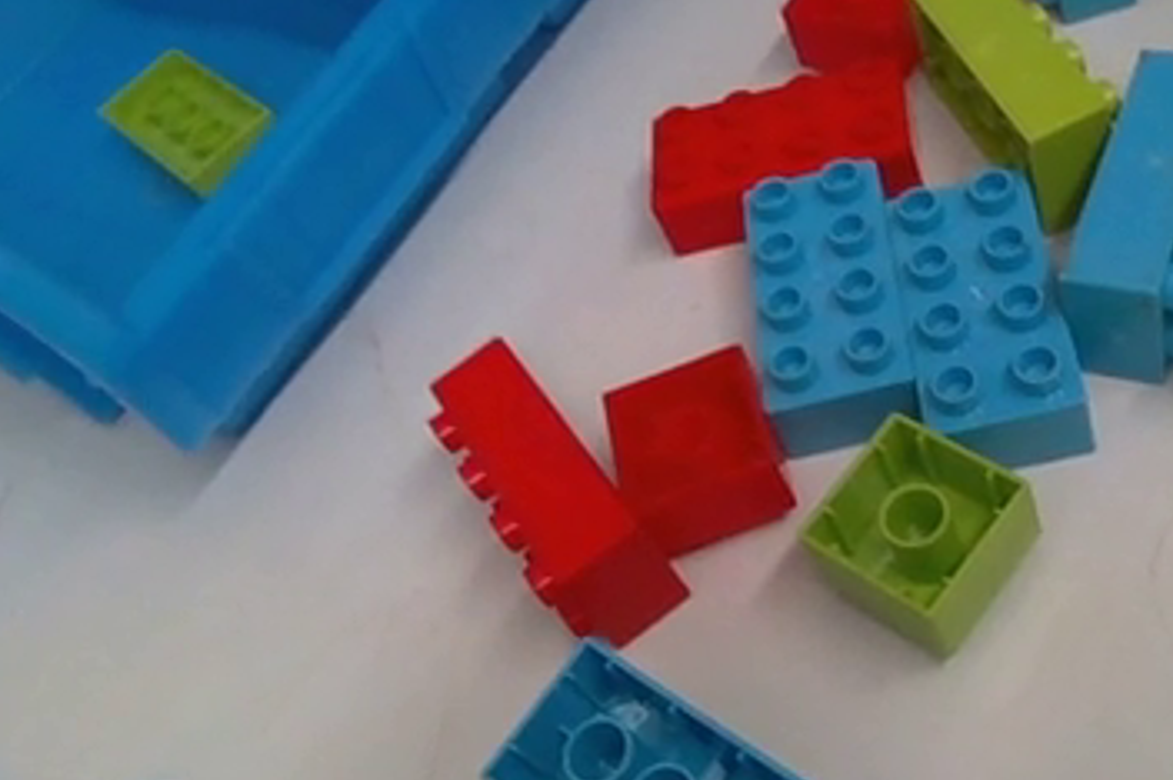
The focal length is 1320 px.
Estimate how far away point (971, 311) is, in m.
0.268
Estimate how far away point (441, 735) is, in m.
0.267
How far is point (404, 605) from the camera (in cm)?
28.9
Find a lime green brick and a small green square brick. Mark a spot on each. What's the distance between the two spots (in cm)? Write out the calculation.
Lime green brick: at (1011, 78), depth ≈ 28.5 cm
Small green square brick: at (921, 535), depth ≈ 25.1 cm
Gap across the image ≈ 9.8 cm
Depth gap = 28.5 - 25.1 = 3.4 cm
Distance = sqrt(gap across the image^2 + depth gap^2) = sqrt(9.8^2 + 3.4^2) = 10.4 cm
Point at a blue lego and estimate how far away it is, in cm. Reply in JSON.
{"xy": [1151, 218], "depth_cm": 25.4}
